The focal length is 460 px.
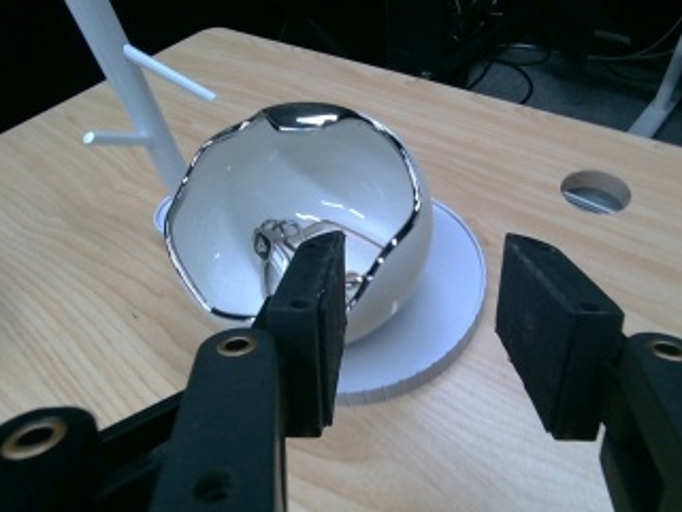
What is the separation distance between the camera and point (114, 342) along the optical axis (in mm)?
311

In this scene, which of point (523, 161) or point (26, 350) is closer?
point (26, 350)

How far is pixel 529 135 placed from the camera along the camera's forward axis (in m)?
0.386

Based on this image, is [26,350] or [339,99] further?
[339,99]

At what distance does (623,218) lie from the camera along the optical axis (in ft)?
1.007

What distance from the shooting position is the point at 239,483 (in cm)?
4.8

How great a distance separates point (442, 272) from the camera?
28.4cm

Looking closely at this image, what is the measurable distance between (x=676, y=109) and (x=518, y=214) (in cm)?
145.6

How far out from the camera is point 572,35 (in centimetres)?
138.4

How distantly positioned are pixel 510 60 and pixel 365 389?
1.755 m

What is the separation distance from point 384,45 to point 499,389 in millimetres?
1598

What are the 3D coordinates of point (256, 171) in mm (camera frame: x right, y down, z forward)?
(-49, -50, 280)

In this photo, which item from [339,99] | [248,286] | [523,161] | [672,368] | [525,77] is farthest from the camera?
[525,77]

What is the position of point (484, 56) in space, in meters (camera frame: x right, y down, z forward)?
(0.529, -0.732, 1.651)

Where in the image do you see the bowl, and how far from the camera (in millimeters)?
[295,229], 294 millimeters

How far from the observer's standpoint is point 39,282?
1.182 feet

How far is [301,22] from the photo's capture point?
144.9 cm

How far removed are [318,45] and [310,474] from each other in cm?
149.4
